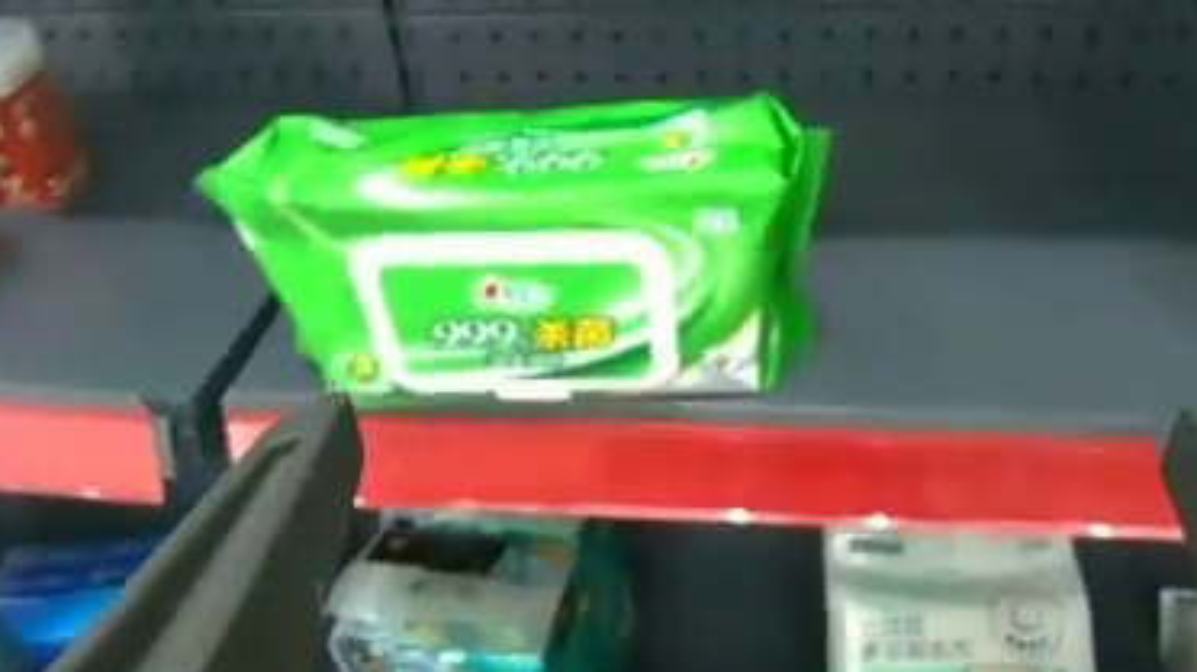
> i need the depth for the green wipes pack
1. 71.2 cm
2. 36.1 cm
2
> Let me know whether the green wipes pack exceeds 20 cm in width.
1. No
2. Yes
1
> what length is the green wipes pack
1. 19.6 cm
2. 10.2 cm
3. 5.3 cm
4. 2.7 cm
1
